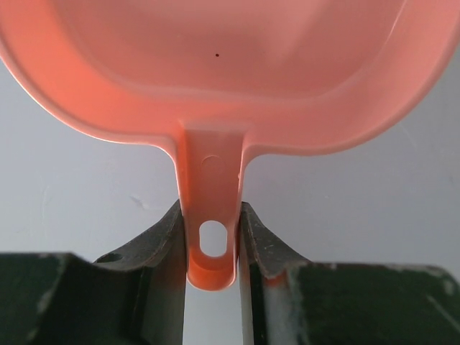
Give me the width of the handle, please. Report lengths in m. 0.024 m
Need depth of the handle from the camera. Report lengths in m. 0.108 m
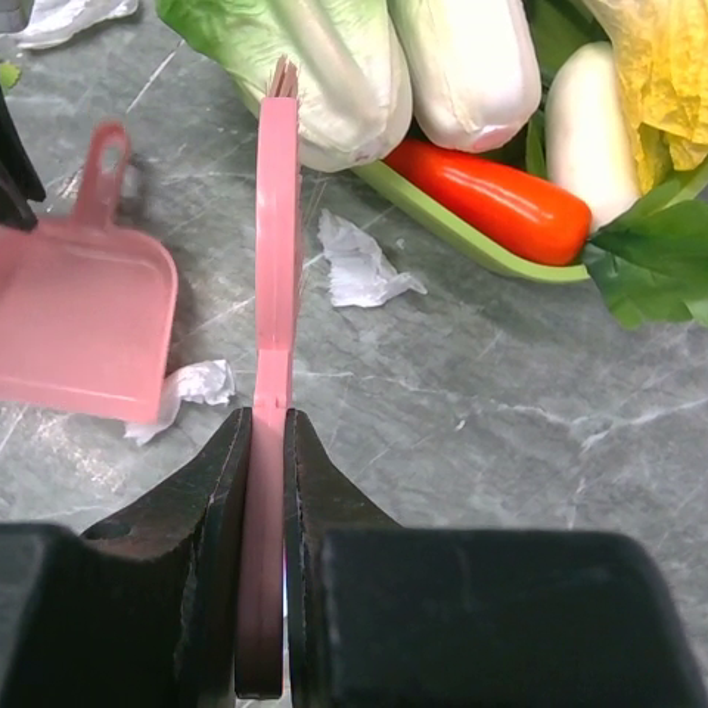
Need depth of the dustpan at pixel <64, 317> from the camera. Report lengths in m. 0.419 m
